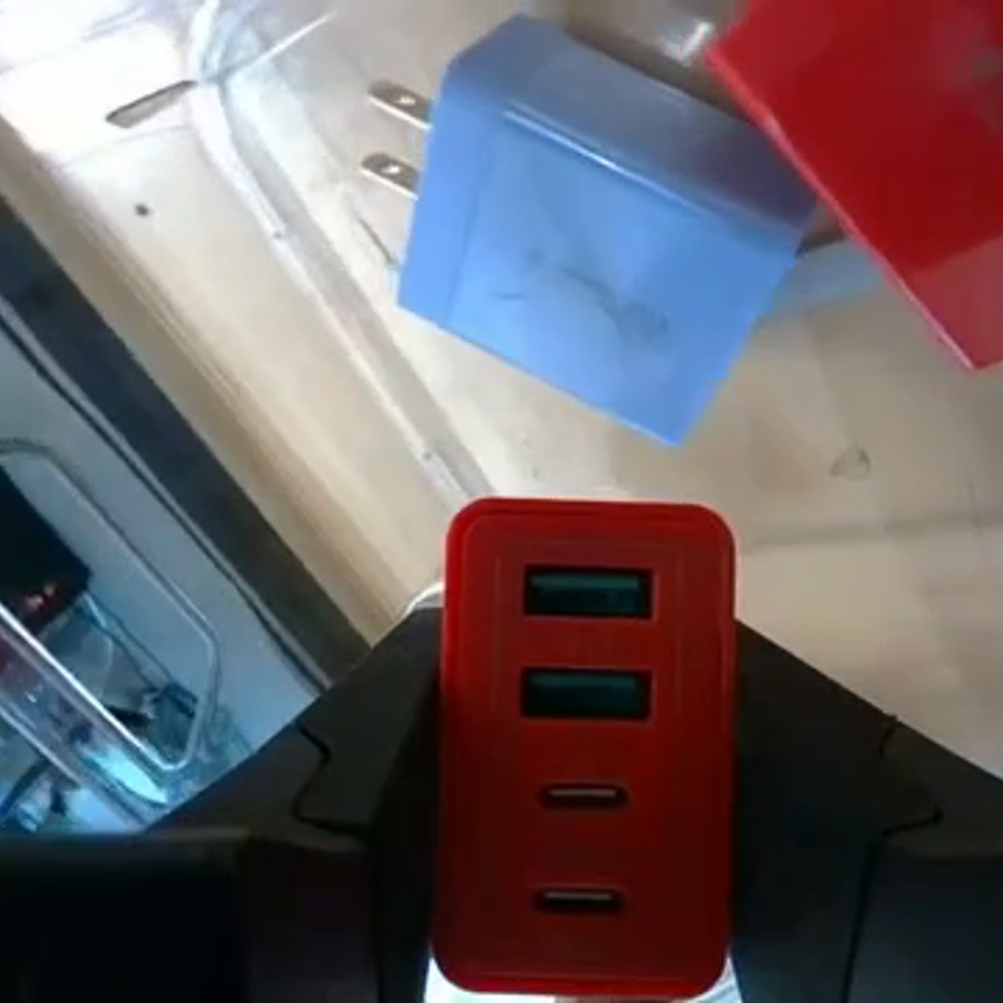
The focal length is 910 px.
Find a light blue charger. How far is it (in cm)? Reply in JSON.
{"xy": [614, 207], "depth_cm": 12.1}
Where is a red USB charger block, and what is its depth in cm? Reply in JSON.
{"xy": [589, 583], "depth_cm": 8.4}
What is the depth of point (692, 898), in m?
0.083
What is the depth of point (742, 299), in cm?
12.2
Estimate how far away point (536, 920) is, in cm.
8.3
